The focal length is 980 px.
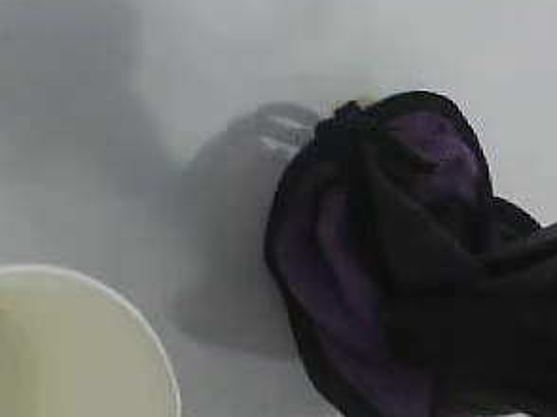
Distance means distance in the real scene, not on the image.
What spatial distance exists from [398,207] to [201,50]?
0.088 m

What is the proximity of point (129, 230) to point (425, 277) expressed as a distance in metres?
0.092

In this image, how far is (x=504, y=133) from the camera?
14.95 inches

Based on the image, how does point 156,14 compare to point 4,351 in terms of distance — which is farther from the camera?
point 156,14

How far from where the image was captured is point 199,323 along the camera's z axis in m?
0.309

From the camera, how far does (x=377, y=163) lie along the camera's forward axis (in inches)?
11.14

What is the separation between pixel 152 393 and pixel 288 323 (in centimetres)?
9.8

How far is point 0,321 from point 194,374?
0.065 meters

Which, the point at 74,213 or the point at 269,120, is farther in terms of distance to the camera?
the point at 269,120

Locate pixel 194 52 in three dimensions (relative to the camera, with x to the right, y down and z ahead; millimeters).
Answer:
(-27, -50, 314)

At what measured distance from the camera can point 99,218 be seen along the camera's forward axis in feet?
0.963

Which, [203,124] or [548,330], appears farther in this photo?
[203,124]

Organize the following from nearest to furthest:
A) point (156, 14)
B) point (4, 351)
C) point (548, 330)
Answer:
point (548, 330) < point (4, 351) < point (156, 14)

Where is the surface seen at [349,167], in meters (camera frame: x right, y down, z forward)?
(0.021, -0.012, 0.293)

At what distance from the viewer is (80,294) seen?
22.7cm

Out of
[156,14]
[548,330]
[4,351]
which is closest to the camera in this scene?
[548,330]

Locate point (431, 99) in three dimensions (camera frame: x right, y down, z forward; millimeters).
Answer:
(53, -38, 340)

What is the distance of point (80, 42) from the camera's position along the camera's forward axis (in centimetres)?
29.4

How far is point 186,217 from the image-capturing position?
309 millimetres

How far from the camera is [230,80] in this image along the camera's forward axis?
12.60 inches

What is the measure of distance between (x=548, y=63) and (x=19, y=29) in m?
0.212

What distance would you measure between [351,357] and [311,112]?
8.8 centimetres

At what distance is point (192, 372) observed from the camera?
1.005 ft
